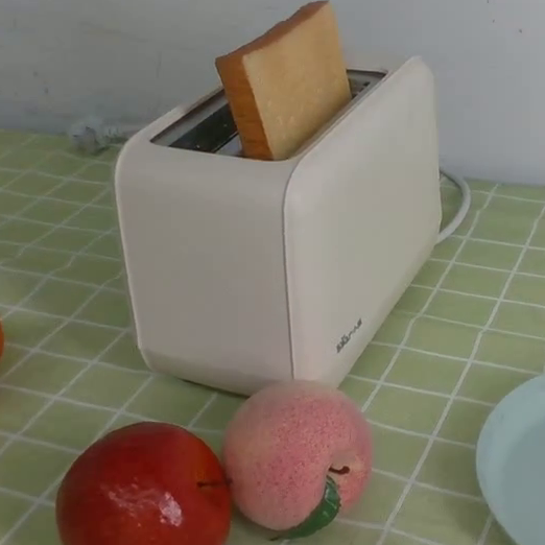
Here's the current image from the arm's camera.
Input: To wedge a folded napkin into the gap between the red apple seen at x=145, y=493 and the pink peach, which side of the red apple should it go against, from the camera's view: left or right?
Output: Right.
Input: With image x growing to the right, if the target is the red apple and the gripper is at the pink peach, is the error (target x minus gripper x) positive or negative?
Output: Negative.
